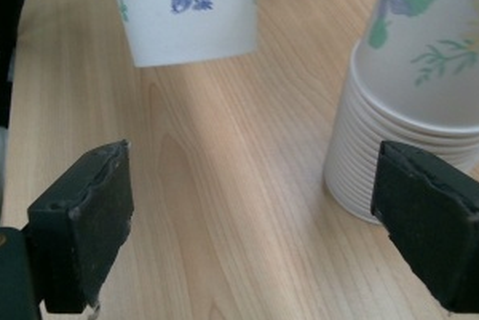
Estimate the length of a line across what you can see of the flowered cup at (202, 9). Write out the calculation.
Real span ≈ 5.3 cm
Edges: (118, 9), (256, 9)
Span in pixels = 256 - 118 = 138 px
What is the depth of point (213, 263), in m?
0.209
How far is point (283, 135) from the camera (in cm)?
25.7
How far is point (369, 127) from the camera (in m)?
0.154
